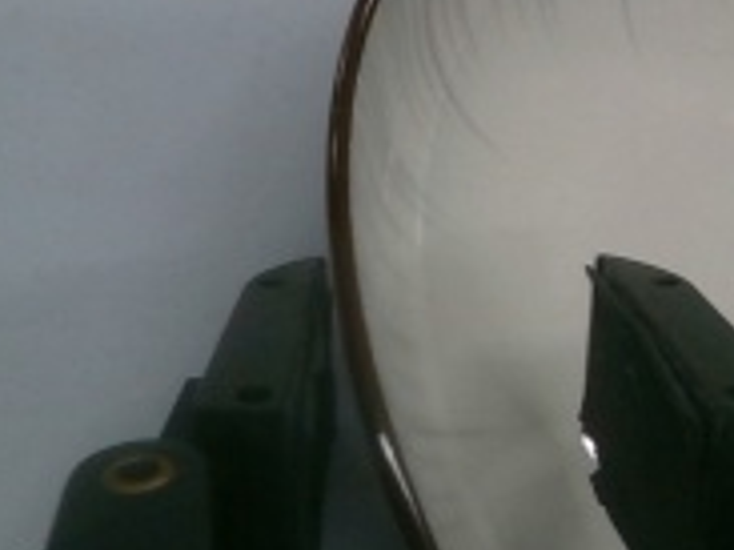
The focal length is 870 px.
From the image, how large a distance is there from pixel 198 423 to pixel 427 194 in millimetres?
57

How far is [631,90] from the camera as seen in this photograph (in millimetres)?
152

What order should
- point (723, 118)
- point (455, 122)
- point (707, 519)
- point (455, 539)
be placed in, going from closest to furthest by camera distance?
point (707, 519), point (455, 539), point (455, 122), point (723, 118)

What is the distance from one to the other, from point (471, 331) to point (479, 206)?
0.063 feet

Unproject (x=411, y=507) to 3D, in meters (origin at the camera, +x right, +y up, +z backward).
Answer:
(0.003, -0.017, -0.065)

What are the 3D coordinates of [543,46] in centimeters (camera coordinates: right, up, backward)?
(2.9, 3.7, -14.1)

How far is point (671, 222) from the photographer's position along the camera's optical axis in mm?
144

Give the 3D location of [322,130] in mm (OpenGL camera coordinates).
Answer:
(-7, 22, -131)

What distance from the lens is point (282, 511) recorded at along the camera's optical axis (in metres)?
0.069

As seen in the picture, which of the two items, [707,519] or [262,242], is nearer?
[707,519]

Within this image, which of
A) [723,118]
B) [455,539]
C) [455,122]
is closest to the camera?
[455,539]

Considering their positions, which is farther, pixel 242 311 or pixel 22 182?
pixel 22 182

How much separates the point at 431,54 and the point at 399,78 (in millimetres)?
12

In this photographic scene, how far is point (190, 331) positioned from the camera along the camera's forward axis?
0.357 feet

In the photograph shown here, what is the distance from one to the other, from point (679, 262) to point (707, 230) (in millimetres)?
12

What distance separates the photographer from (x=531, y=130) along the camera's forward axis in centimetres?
13.6

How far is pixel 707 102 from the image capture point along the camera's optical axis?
160 millimetres

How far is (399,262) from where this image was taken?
107 millimetres

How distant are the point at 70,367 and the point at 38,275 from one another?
0.040ft

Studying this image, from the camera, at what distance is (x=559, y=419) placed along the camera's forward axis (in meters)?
0.116

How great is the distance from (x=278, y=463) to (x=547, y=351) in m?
0.061

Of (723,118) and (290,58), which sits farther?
(723,118)

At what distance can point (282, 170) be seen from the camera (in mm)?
125
